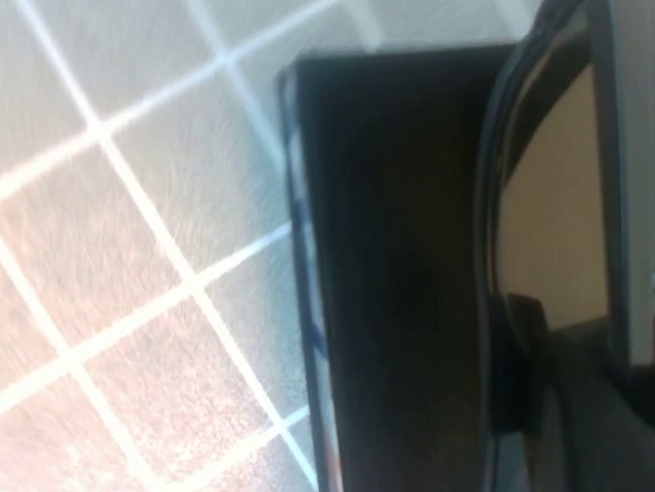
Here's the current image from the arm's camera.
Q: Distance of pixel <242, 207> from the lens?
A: ~19.4 centimeters
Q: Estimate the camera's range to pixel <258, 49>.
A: ~19.3 centimeters
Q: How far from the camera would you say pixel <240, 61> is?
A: ~19.2 centimeters
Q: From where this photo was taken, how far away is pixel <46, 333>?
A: ~18.9 centimeters
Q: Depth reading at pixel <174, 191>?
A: ~19.1 centimeters
